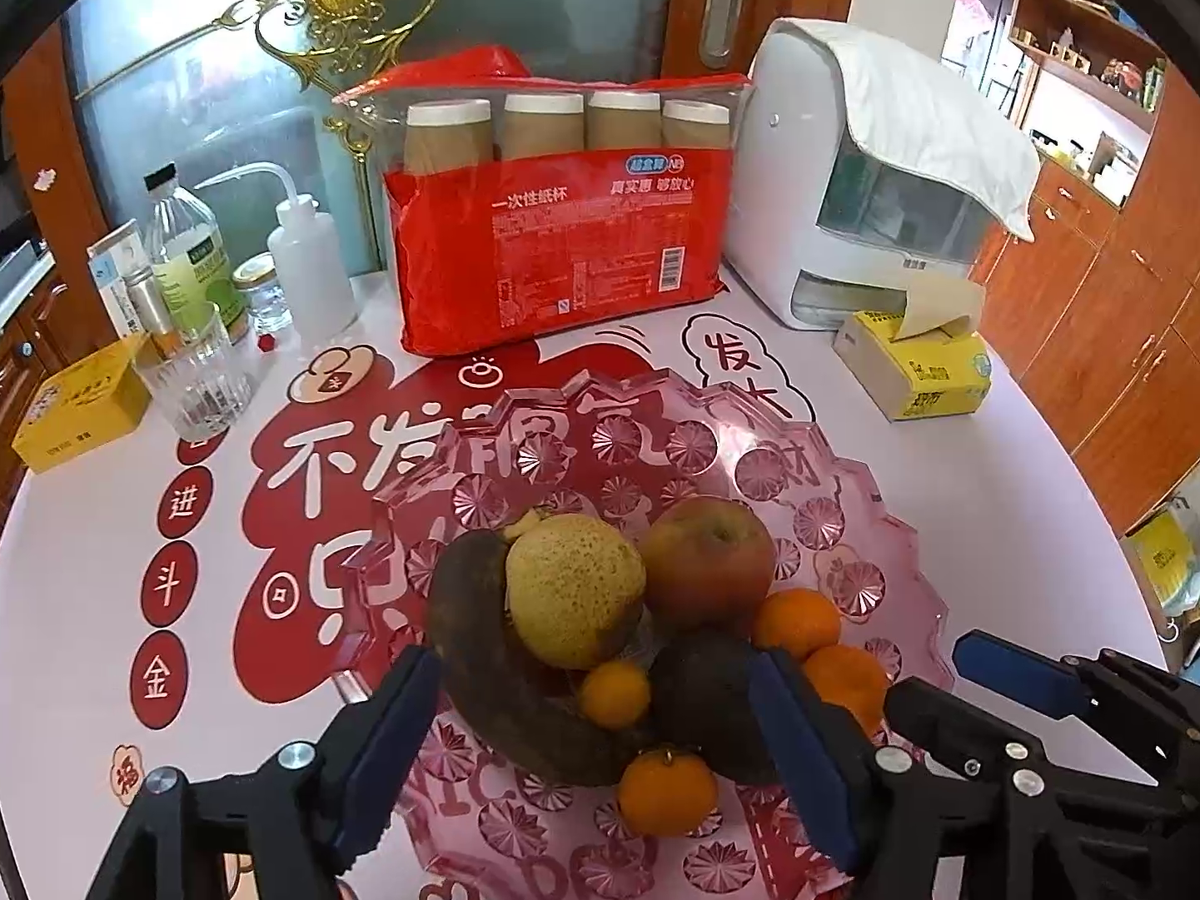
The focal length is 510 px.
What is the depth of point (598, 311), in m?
0.391
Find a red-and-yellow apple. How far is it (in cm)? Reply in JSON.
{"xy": [709, 562], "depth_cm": 22.4}
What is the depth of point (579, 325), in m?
0.406
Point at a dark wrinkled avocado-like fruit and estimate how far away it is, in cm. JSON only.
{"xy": [705, 691], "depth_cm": 19.7}
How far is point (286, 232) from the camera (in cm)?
30.5
